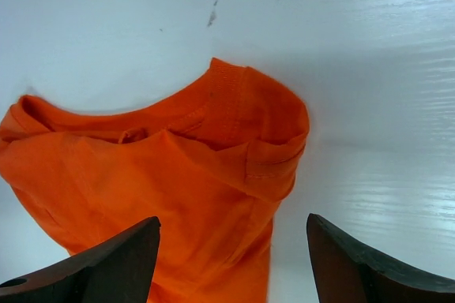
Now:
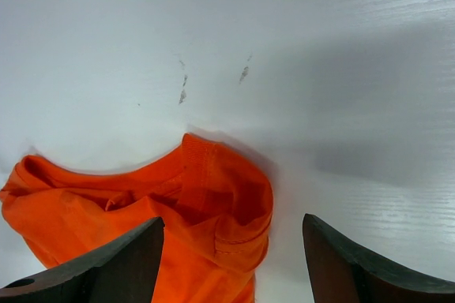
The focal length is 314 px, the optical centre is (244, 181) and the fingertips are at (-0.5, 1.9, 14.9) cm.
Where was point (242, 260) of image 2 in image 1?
[273, 187]
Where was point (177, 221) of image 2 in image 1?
[201, 149]
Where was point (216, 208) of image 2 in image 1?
[243, 136]
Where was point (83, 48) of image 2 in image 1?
out of view
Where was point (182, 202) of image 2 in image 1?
[204, 136]
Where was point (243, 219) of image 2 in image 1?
[278, 139]
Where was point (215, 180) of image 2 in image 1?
[243, 108]
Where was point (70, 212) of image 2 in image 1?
[73, 155]
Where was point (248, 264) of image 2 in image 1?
[278, 192]
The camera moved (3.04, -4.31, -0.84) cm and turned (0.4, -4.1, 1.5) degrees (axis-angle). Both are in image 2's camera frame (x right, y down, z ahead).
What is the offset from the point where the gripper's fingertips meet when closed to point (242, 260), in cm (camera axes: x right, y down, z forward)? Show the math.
Same point in image 1: (273, 187)
Lens distortion: small
With the camera's turn undone = (273, 187) rotated by (-0.4, 4.1, -1.5) degrees = (296, 188)
Disparity in y = 188 - 260 = -72 px
Pixels from centre = 188 - 181 = 7 px
Depth = (focal length * move down - pixels from centre * move ahead) / disparity = (314 * (-4.31) - 7 * (-0.84)) / (-72) = (-1353.34 - (-5.88)) / (-72) = -1347.46 / (-72) = 18.7 cm
Right of the camera = (x - centre x) * depth / focal length = (242 - 244) * 18.7 / 314 = -0.1 cm
Down from the camera = (y - centre y) * depth / focal length = (260 - 181) * 18.7 / 314 = 4.7 cm
From the fingertips = (right, down, depth) - fingertips = (-0.1, 4.7, 18.7) - (-0.5, 1.9, 14.9) = (0.4, 2.8, 3.8) cm
Between the fingers? no
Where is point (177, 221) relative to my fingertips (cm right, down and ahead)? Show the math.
Same point in image 1: (201, 149)
Lens distortion: small
With the camera's turn undone = (201, 149) rotated by (-0.4, 4.1, -1.5) degrees = (223, 152)
Disparity in y = 152 - 221 = -69 px
Pixels from centre = 152 - 181 = -29 px
Depth = (focal length * move down - pixels from centre * move ahead) / disparity = (314 * (-4.31) - (-29) * (-0.84)) / (-69) = (-1353.34 - 24.36) / (-69) = -1377.7 / (-69) = 20.0 cm
Right of the camera = (x - centre x) * depth / focal length = (177 - 244) * 20.0 / 314 = -4.3 cm
Down from the camera = (y - centre y) * depth / focal length = (221 - 181) * 20.0 / 314 = 2.5 cm
From the fingertips = (right, down, depth) - fingertips = (-4.3, 2.5, 20.0) - (-0.5, 1.9, 14.9) = (-3.8, 0.6, 5.1) cm
Between the fingers? no
